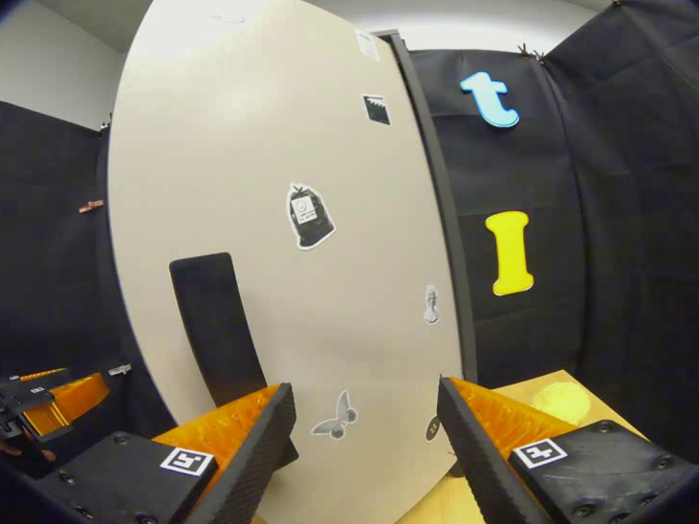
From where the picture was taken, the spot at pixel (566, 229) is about seventy-nine centimetres away.
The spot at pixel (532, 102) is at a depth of seventy-six centimetres.
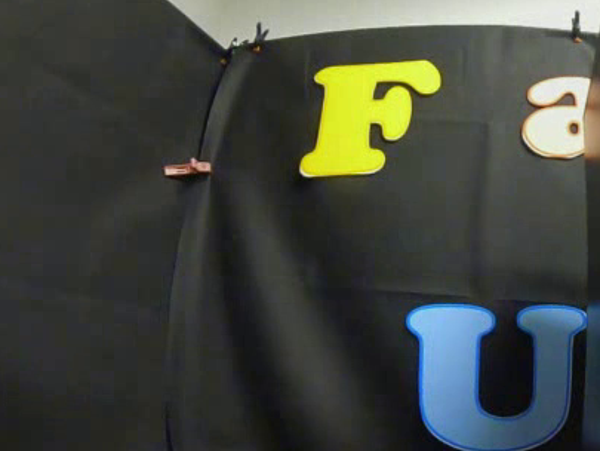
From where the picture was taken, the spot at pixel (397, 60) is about ninety-five centimetres away.
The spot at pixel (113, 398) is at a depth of seventy-two centimetres.
